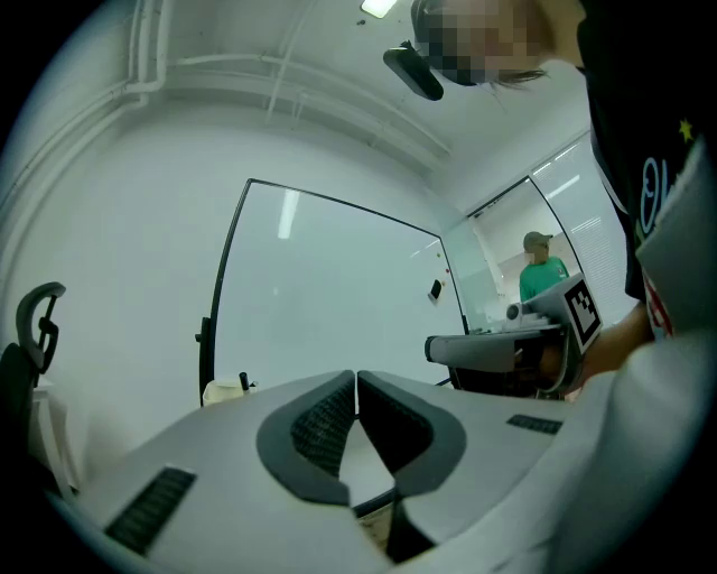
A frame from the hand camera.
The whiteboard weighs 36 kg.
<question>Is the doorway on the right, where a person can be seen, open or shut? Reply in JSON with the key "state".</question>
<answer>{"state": "open"}</answer>
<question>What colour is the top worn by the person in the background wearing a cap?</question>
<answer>The person's top is green.</answer>
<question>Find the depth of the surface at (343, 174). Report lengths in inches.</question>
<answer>51.4</answer>
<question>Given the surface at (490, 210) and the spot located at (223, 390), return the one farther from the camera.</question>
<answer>surface at (490, 210)</answer>
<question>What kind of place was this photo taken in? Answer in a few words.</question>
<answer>An indoor room with a whiteboard</answer>
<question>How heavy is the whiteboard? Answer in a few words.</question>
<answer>36 kg</answer>
